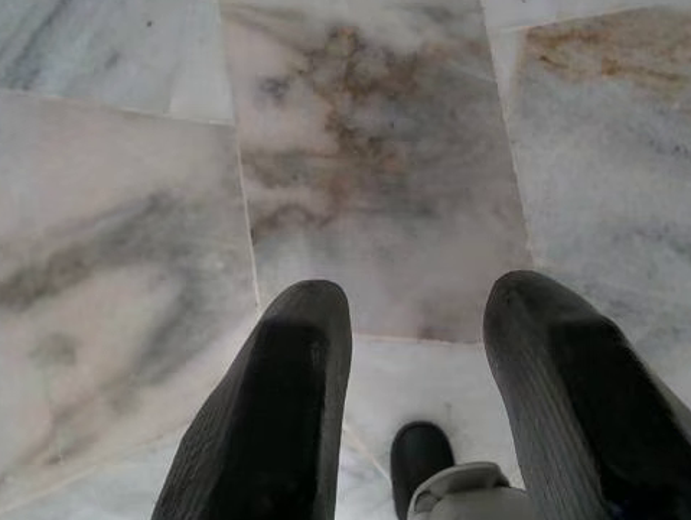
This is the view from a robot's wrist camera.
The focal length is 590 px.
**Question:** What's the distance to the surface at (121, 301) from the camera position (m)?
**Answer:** 0.69

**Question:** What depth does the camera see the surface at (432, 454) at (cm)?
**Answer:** 61

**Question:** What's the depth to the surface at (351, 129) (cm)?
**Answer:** 70

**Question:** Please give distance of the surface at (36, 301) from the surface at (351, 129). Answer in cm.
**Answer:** 42

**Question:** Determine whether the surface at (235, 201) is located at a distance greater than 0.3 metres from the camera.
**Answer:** yes

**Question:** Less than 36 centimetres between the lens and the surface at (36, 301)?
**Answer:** no

